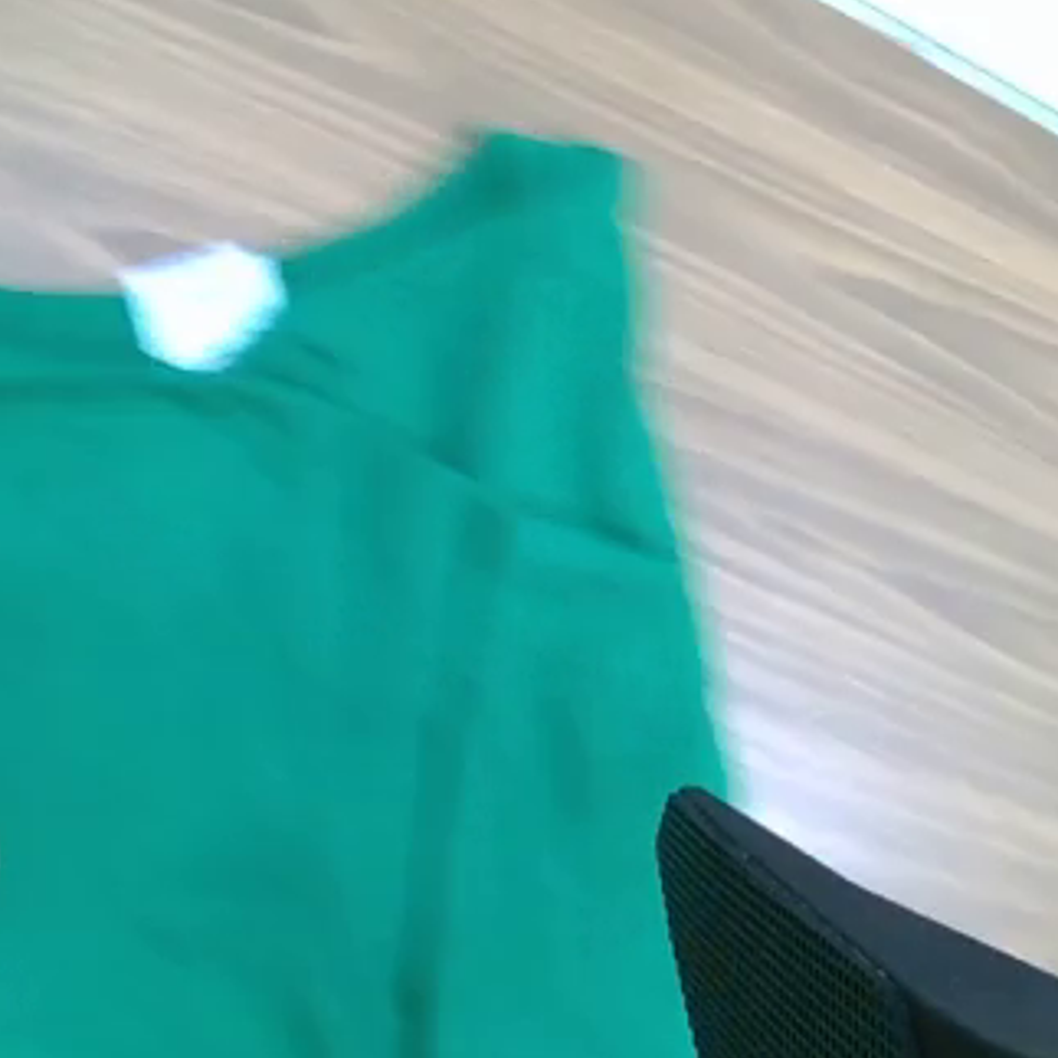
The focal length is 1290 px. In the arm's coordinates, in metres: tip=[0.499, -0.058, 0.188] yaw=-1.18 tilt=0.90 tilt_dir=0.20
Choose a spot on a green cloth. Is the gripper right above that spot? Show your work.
Green cloth: pixel (299, 653)
Going straight down, the gripper lands at: (187, 722)
Offset right in the picture ≈ 0.027 m
Offset up in the picture ≈ 0.017 m
Picture right, in the arm's axes = (cos(yaw), sin(yaw)) = (cos(-1.18), sin(-1.18)) = (0.381, -0.925)
Picture up, in the arm's axes = (-sin(yaw), cos(yaw)) = (0.925, 0.381)
Move = offset right × picture right + offset up × picture up = 0.027 × (0.381, -0.925) + 0.017 × (0.925, 0.381) = (0.026, -0.018) m
Goal = tip + move = (0.499, -0.058) + (0.026, -0.018) = (0.525, -0.076) m
Length of the move = √(0.026² + (-0.018)²) = 0.032 m
Lined up (within 0.02 m)? 0.032 ≥ 0.02, so no
